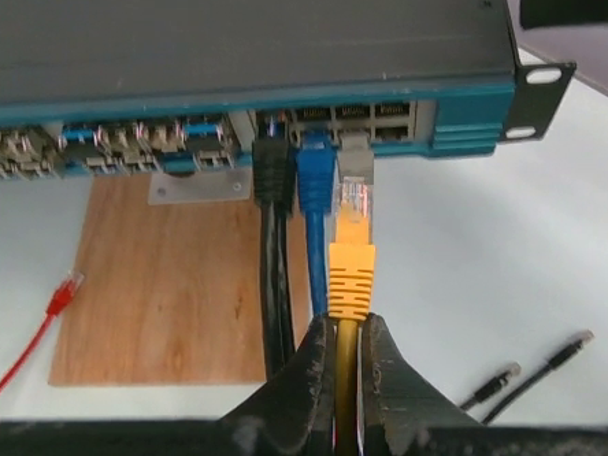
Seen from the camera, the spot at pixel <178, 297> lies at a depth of 48.2 cm.
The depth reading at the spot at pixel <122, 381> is 45.7 cm.
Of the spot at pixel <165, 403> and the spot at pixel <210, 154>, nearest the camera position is the spot at pixel <210, 154>.
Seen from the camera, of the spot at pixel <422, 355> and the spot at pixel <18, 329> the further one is the spot at pixel <18, 329>.
